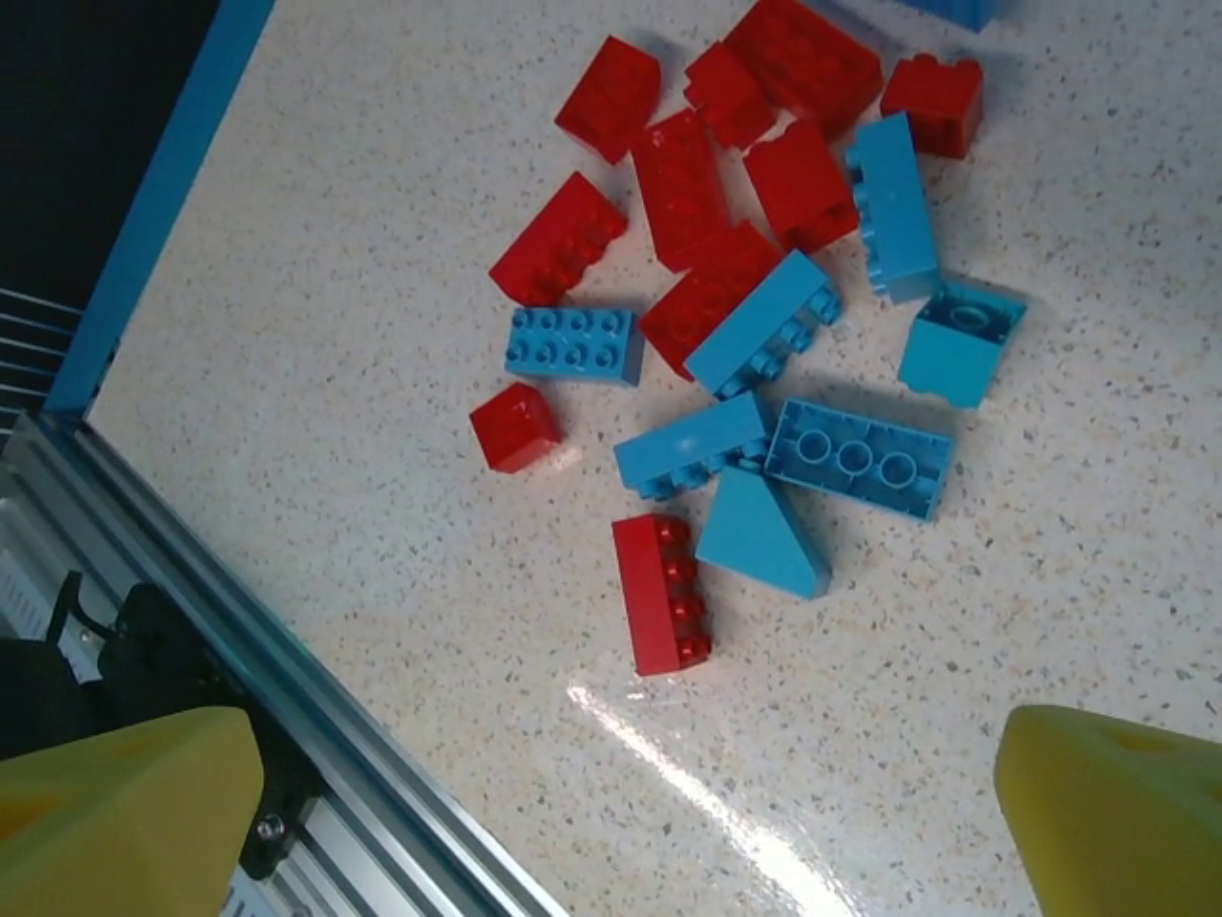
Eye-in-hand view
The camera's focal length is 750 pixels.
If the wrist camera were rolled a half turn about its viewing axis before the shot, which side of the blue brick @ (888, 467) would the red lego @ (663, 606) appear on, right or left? Right.
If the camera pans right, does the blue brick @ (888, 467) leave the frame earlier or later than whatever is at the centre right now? Later.
